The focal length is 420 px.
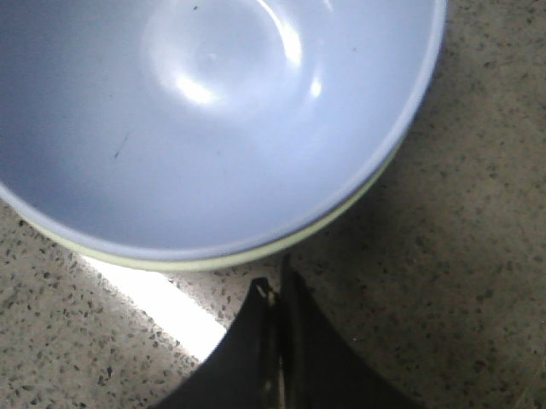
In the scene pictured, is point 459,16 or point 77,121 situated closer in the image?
point 77,121

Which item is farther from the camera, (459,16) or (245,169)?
(459,16)

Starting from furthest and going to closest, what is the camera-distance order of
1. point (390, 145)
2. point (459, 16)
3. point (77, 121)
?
point (459, 16)
point (77, 121)
point (390, 145)

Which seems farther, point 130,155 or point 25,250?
point 25,250

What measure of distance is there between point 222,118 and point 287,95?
0.085 feet

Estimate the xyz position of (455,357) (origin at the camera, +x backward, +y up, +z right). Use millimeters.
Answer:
(-149, -57, 65)

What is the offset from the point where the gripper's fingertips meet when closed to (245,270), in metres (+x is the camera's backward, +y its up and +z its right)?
(-0.043, 0.003, -0.013)

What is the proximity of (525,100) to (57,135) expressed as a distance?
0.576 feet

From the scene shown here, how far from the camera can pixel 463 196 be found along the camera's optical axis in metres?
0.163

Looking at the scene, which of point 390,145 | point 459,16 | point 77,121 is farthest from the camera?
point 459,16

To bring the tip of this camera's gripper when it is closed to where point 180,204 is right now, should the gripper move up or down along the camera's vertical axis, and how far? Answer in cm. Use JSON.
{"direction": "up", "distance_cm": 2.9}

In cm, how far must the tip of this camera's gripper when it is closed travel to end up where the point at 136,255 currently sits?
4.2

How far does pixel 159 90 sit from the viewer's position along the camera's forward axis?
6.31 inches

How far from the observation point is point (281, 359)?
10.0 cm

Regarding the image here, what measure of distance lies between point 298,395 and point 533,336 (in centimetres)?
12.5

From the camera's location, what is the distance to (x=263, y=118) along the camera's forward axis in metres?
0.159

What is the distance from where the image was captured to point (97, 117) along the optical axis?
0.471 feet

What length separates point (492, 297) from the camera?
153 mm

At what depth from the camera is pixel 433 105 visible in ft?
0.569

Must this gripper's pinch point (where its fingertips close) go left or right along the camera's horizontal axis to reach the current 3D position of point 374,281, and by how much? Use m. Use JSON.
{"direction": "right", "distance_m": 0.036}

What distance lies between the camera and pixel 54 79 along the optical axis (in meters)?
0.139

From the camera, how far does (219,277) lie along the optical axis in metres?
0.160

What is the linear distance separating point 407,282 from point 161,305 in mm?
92

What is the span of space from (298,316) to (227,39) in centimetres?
11.8

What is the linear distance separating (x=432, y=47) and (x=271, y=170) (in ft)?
0.190

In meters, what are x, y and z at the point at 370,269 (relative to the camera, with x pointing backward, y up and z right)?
(-0.158, -0.028, 0.038)

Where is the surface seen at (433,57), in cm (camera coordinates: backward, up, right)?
(-10.2, 3.3, 3.9)
